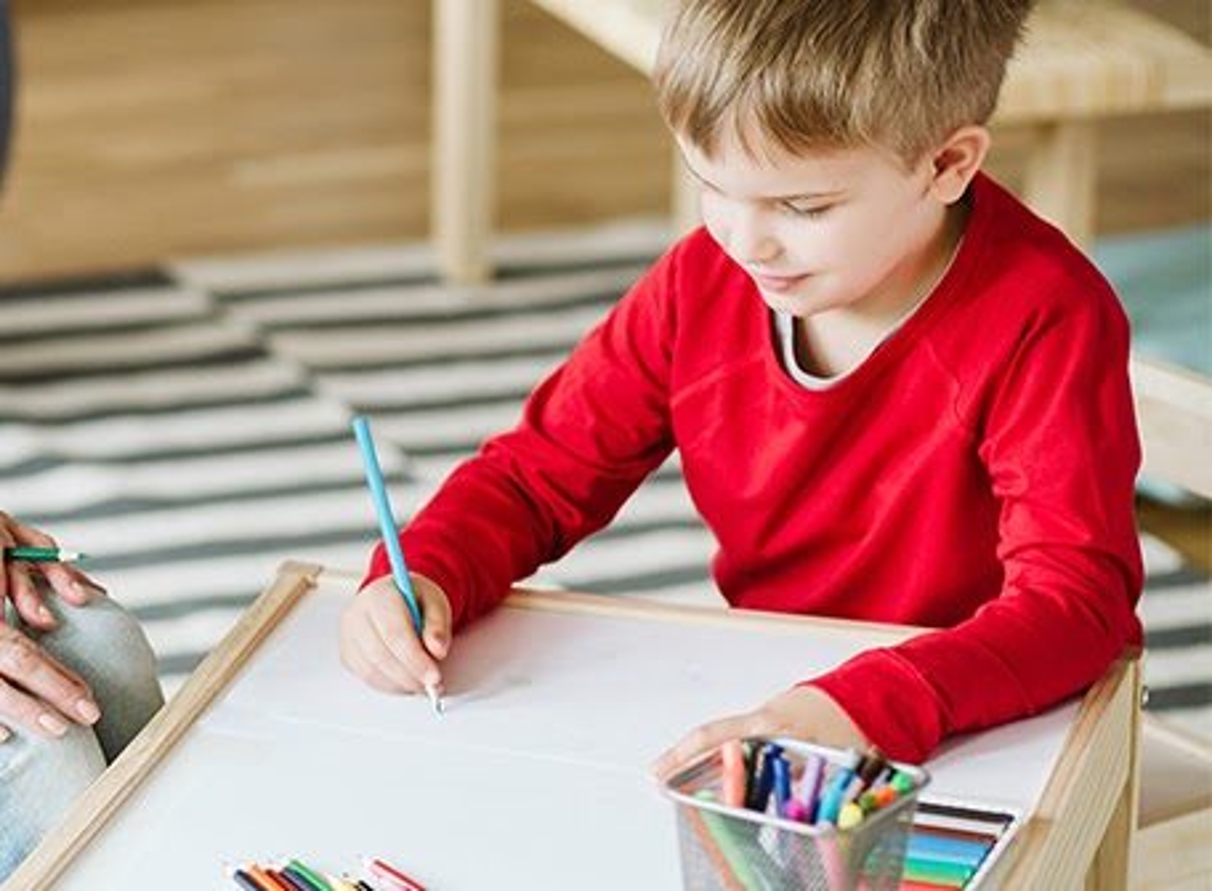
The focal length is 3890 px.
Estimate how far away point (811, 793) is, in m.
1.951
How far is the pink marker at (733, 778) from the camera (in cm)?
195.7
